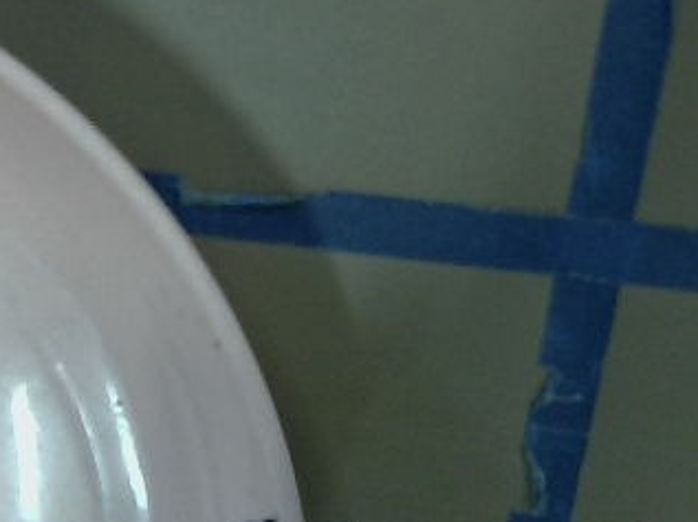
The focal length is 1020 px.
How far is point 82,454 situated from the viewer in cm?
16.5

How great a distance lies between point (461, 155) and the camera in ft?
0.52

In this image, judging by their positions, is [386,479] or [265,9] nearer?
[265,9]

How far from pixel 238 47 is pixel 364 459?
7.2cm

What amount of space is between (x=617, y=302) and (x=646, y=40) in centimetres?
4.0

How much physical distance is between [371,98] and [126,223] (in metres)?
0.04

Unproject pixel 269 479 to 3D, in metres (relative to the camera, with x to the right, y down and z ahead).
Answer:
(-0.012, 0.034, 0.159)

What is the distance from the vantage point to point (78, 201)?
14.8 centimetres

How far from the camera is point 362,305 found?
16.6cm

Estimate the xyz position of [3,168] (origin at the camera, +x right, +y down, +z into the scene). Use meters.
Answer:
(-0.052, -0.014, 0.148)

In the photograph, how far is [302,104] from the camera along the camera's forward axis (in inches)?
6.16

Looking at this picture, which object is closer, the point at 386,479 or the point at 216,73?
the point at 216,73

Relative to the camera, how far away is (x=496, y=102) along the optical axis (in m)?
0.16

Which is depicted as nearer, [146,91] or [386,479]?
[146,91]

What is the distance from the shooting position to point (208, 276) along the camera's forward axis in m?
0.15

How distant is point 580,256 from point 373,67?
4.3 centimetres

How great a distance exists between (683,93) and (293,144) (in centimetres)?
5.7

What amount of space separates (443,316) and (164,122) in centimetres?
5.4

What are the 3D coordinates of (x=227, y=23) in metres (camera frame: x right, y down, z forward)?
(-0.018, -0.036, 0.153)

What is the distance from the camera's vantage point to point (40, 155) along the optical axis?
146 millimetres

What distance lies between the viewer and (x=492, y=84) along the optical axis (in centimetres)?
15.5
